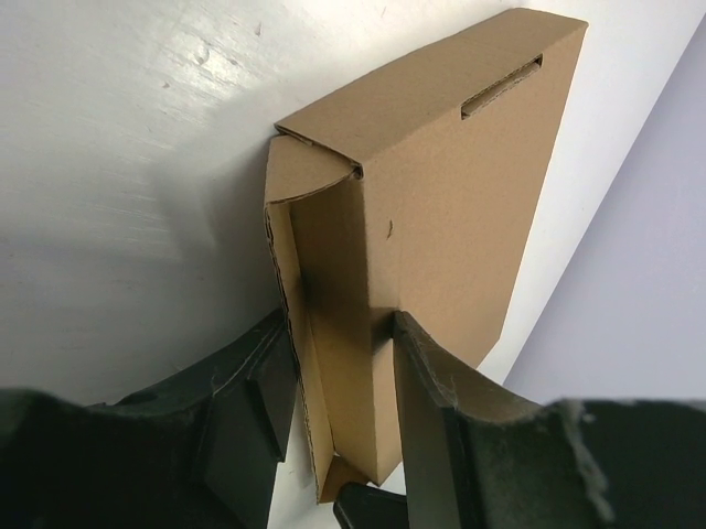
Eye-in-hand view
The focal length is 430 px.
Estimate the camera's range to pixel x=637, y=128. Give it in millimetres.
564 mm
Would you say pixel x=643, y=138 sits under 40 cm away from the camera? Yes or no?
no
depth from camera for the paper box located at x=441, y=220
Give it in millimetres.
136 mm
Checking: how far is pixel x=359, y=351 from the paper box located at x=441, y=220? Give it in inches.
1.9 in
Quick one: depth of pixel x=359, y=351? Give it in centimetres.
14.0 cm
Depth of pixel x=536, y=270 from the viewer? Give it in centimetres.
45.9 cm
